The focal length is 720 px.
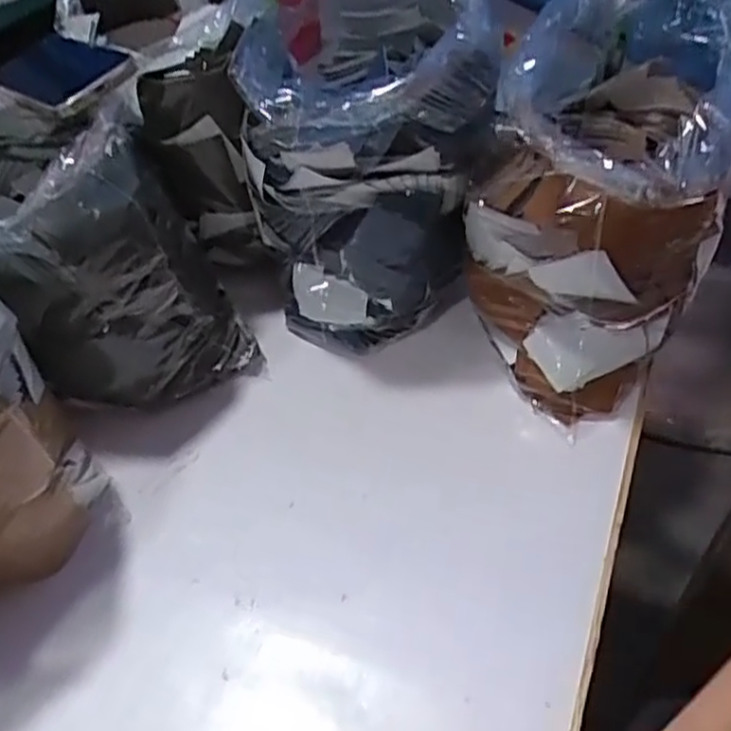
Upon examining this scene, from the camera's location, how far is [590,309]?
514 millimetres

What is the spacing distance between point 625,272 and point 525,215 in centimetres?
7.9

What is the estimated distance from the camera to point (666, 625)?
3.571ft

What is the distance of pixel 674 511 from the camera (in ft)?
4.237

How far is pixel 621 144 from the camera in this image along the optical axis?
0.522 meters

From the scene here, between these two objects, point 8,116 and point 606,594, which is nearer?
point 606,594

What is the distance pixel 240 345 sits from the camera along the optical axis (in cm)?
63.9

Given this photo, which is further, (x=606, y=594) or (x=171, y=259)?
(x=171, y=259)

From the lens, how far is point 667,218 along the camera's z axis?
46.4cm

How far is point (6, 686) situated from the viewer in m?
0.458

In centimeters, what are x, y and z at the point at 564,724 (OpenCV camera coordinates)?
(11.3, 20.4, 40.0)

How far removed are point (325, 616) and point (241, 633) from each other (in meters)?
0.055

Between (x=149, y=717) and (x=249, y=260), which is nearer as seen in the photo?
(x=149, y=717)

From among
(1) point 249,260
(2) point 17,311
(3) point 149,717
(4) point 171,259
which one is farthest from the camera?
(1) point 249,260

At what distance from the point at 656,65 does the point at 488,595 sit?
40.5 cm

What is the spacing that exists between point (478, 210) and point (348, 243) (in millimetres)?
107

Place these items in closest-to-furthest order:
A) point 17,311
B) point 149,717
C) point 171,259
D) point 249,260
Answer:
point 149,717 → point 17,311 → point 171,259 → point 249,260

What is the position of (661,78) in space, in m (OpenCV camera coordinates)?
(0.218, -0.211, 0.533)

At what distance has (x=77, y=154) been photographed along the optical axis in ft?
1.631

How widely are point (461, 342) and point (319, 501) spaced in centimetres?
20.3

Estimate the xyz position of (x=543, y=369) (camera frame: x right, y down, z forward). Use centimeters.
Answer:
(13.7, 0.3, 54.8)

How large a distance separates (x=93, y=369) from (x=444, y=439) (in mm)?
281

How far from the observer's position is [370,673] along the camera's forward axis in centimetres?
43.7
